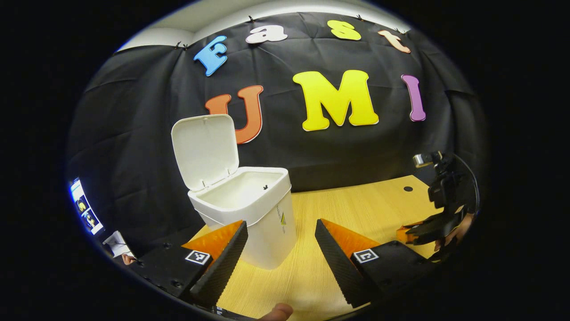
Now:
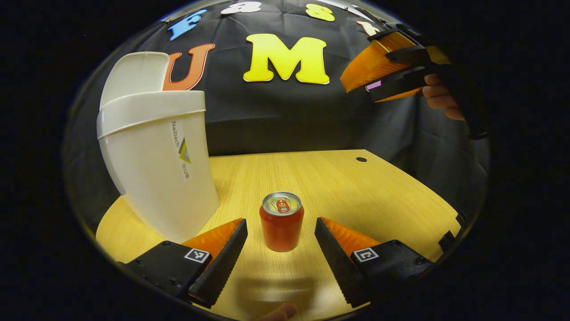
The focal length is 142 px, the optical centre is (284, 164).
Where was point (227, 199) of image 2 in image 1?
[302, 235]
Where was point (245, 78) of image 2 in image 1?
[304, 128]
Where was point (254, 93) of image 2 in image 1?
[315, 141]
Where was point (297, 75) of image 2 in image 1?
[350, 118]
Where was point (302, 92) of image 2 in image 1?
[357, 136]
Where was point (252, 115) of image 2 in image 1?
[315, 161]
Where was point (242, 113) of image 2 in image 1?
[307, 159]
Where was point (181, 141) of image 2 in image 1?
[281, 215]
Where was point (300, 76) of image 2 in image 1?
[353, 119]
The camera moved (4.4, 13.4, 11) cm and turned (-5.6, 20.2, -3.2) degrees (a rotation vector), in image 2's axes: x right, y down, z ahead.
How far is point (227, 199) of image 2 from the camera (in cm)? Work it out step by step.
In image 1: (302, 235)
Lens distortion: too large to triangulate
Depth by eye ≈ 34.4 cm
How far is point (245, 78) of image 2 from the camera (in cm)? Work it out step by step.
In image 1: (304, 128)
Lens distortion: too large to triangulate
Depth by eye ≈ 42.0 cm
